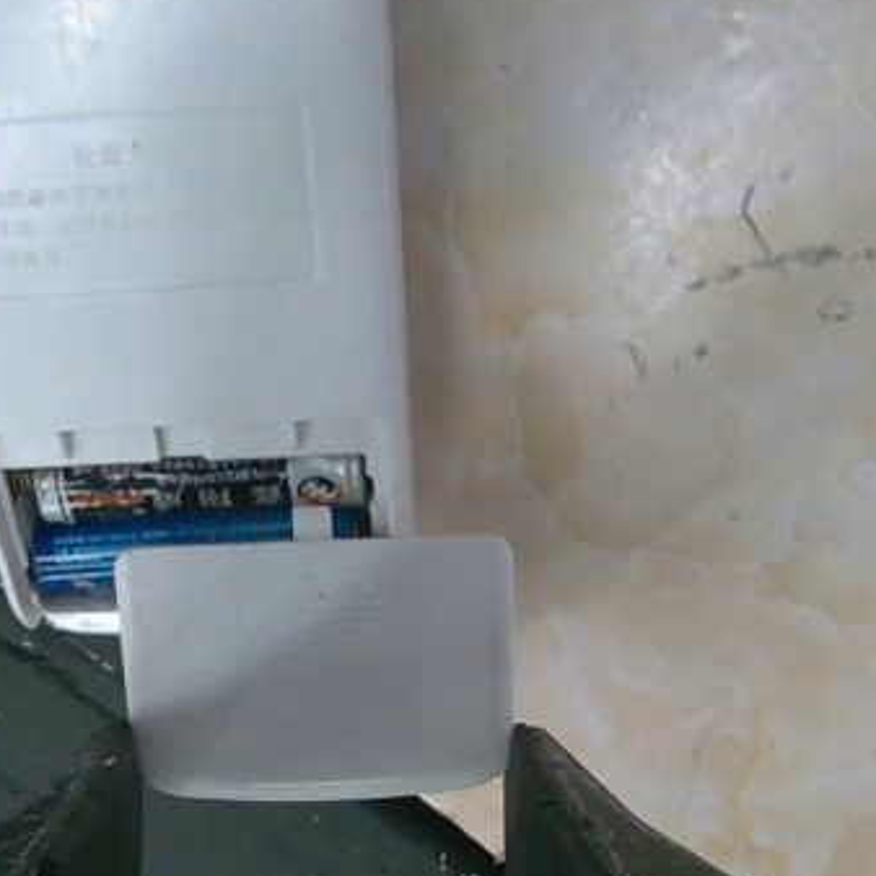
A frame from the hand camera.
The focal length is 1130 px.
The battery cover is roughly 3.3 centimeters across.
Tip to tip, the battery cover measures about 4.7 centimeters.
